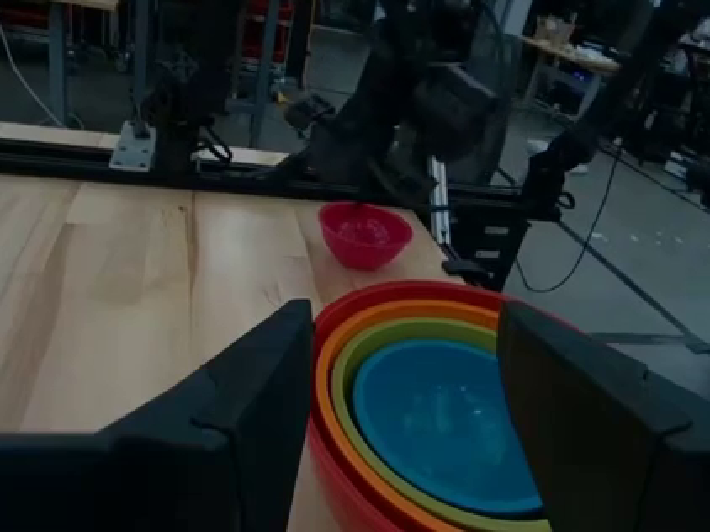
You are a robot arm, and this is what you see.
What is the fingertip distance to the green bowl near x=409, y=329? Tell me briefly.
Measured from the fingertips, the green bowl near x=409, y=329 is 0.315 metres away.
